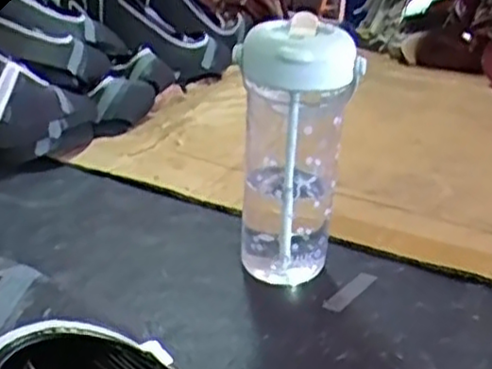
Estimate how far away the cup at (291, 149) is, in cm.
60.1
